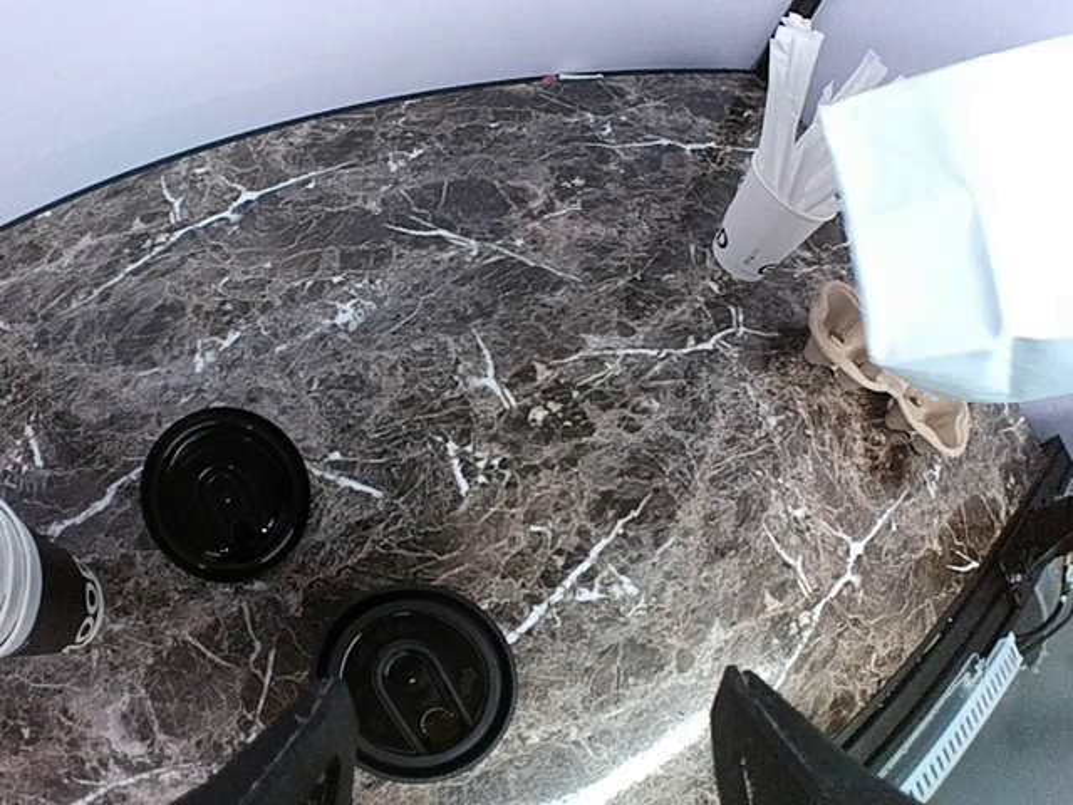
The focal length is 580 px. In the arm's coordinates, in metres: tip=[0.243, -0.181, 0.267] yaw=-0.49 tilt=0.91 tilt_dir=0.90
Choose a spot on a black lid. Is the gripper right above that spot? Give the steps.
Black lid: at (225, 478)
Spot straight below the gripper: (457, 692)
Offset right in the image ≈ -0.121 m
Offset up in the image ≈ 0.097 m
Image right, in the arm's axes = (cos(yaw), sin(yaw)) = (cos(-0.49), sin(-0.49)) = (0.882, -0.471)
Image up, in the arm's axes = (-sin(yaw), cos(yaw)) = (0.471, 0.882)
Move = offset right × image right + offset up × image up = -0.121 × (0.882, -0.471) + 0.097 × (0.471, 0.882) = (-0.061, 0.143) m
Goal = tip + move = (0.243, -0.181) + (-0.061, 0.143) = (0.182, -0.038) m
Distance to move = √((-0.061)² + 0.143²) = 0.155 m
Lined up (within 0.02 m)? 0.155 ≥ 0.02, so no
